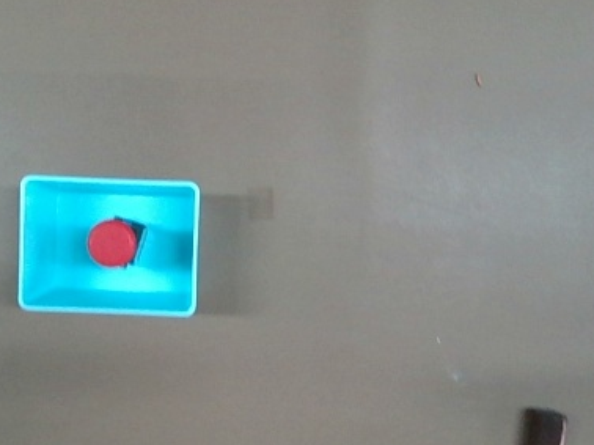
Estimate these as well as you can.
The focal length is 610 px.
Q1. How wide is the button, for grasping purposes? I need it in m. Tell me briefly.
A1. The button measures 0.038 m across.

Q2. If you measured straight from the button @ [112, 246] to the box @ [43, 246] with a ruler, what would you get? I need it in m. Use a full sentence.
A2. Measured point to point, the button and the box are 0.088 m apart.

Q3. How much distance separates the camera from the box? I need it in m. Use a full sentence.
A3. The distance from the camera to the box is 0.530 m.

